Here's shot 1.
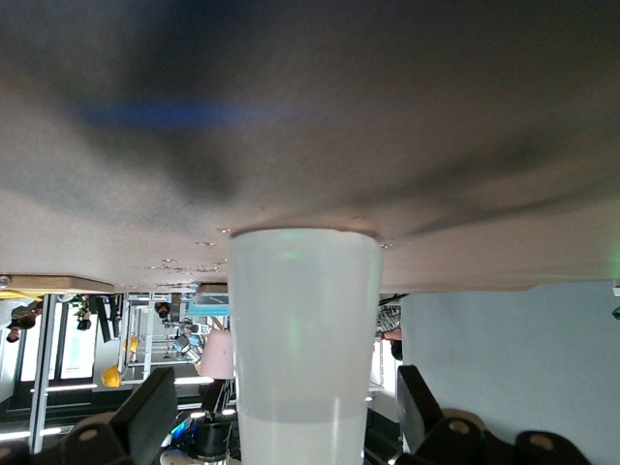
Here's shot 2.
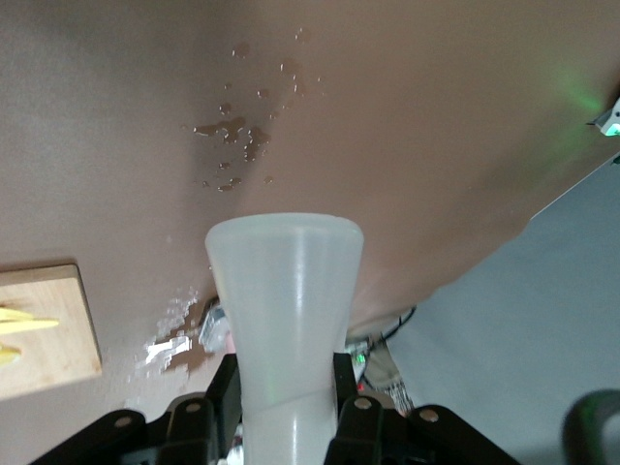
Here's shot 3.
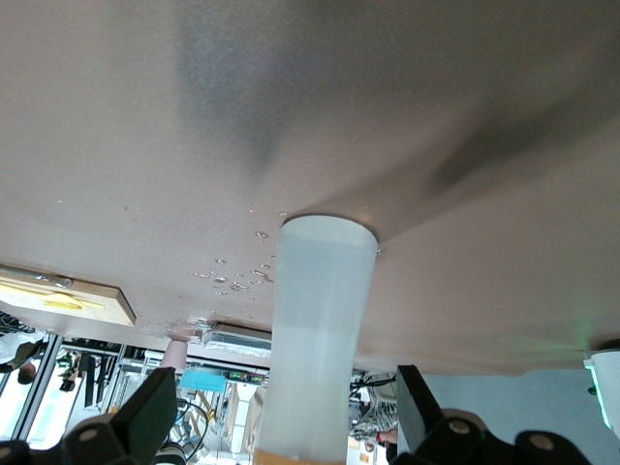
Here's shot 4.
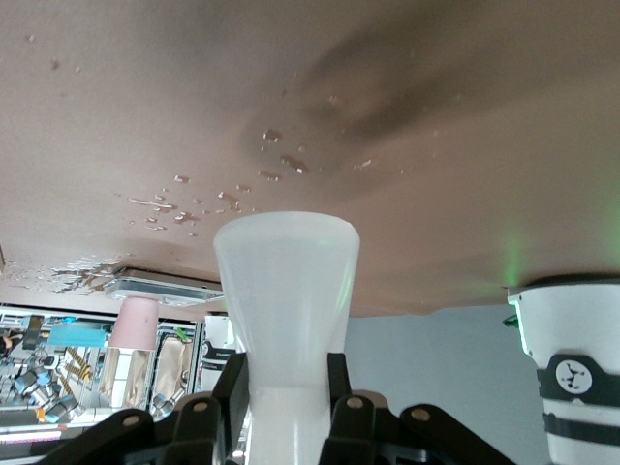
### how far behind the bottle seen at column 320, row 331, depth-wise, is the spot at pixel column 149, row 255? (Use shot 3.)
16.1 centimetres

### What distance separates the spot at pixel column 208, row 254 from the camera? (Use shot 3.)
35.3 centimetres

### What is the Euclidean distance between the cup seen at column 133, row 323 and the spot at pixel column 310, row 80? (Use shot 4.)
57.5 centimetres

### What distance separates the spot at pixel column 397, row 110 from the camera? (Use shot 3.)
15.2 centimetres

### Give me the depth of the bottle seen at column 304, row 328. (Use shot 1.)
14.4 centimetres

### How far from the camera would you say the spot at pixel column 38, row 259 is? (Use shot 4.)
58.6 centimetres

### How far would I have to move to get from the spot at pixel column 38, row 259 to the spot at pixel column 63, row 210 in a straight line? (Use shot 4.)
30.7 centimetres

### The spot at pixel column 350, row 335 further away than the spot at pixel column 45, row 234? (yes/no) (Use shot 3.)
no

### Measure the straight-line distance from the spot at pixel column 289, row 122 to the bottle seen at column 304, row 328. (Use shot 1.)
9.9 centimetres

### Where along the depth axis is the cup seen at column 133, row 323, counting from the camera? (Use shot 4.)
61.1 centimetres

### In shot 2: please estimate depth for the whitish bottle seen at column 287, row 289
13.8 centimetres

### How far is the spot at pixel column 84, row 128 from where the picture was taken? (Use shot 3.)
19.2 centimetres

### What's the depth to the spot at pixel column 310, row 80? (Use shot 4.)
16.4 centimetres

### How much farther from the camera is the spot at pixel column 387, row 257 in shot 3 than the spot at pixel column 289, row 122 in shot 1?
24.0 centimetres

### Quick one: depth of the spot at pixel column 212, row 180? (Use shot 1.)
9.4 centimetres

